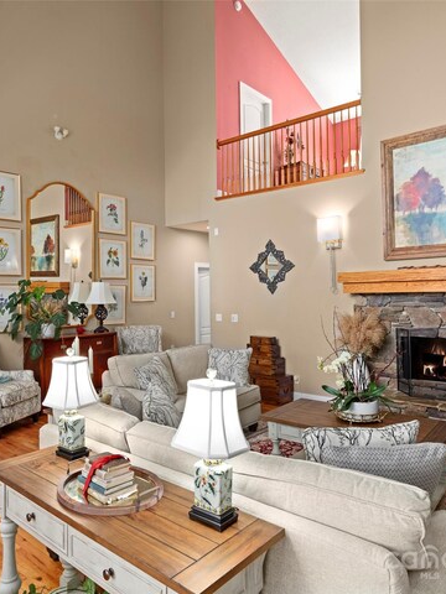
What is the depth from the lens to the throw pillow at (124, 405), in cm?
305.9
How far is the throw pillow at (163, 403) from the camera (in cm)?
273.8
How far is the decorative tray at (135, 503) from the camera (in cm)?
166.0
